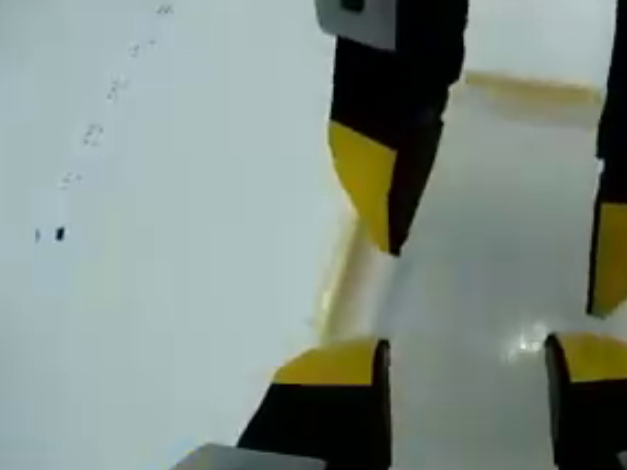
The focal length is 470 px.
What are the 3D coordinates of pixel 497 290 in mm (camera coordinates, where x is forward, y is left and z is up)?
(210, -85, -28)

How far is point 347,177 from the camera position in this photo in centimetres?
12.2

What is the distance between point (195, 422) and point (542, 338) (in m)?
0.191

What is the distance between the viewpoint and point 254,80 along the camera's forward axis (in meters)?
0.307

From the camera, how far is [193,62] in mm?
338

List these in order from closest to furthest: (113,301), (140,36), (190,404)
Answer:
(190,404)
(113,301)
(140,36)

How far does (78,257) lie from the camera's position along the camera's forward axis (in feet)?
1.053

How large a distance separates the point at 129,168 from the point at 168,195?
50 millimetres

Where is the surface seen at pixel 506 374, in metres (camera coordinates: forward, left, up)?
(0.198, -0.083, -0.068)

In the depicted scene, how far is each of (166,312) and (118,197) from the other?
9.7 centimetres

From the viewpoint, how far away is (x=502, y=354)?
0.659 feet

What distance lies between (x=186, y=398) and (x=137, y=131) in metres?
0.192

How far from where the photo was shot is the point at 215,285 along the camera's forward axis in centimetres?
26.9

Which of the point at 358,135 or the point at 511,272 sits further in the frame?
the point at 511,272

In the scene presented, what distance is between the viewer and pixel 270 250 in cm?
26.2

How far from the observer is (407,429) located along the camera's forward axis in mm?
208

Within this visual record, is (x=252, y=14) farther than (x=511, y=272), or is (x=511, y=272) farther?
(x=252, y=14)

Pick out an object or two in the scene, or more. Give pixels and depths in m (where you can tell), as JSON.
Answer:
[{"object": "white desk", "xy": [151, 252], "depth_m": 0.294}, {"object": "clear plastic food container", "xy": [482, 318]}]
